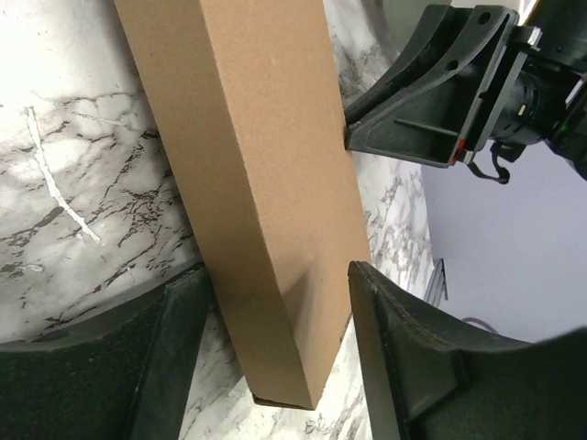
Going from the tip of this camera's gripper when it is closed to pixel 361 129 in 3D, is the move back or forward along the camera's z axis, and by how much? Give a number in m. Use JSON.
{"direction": "forward", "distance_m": 0.069}

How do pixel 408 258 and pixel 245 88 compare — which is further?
pixel 408 258

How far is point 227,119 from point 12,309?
79 mm

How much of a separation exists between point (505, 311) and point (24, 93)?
0.771 meters

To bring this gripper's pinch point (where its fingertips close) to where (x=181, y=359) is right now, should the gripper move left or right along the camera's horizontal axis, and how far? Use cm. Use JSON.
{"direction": "left", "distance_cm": 2.9}

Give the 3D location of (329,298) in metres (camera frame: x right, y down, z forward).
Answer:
(0.016, 0.036, 0.176)

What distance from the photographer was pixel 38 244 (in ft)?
0.331

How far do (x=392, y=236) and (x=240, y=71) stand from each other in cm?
33.9

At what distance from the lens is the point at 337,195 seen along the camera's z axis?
7.86 inches

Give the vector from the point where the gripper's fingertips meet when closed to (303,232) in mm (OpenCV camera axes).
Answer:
(10, -15, 4)

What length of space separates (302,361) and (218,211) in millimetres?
68

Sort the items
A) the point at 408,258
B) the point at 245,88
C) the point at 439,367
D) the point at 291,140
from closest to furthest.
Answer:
the point at 439,367
the point at 245,88
the point at 291,140
the point at 408,258

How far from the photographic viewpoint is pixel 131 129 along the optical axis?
0.129m

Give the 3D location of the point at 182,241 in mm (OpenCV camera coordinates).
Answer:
(-47, 7, 147)

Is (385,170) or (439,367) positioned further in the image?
(385,170)

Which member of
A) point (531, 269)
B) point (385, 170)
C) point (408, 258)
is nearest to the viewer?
point (385, 170)

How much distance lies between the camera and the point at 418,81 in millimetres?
223

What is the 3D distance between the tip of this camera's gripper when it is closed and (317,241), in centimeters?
2.8

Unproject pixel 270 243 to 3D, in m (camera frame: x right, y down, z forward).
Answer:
(-0.009, 0.007, 0.127)

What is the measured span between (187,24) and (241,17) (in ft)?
0.081

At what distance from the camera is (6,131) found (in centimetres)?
9.6

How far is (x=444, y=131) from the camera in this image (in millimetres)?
237

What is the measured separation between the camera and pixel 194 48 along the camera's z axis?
10.5cm

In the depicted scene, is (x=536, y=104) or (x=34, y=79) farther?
(x=536, y=104)

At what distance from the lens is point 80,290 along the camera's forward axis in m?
0.110

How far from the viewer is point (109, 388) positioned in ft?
0.226

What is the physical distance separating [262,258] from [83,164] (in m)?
0.065
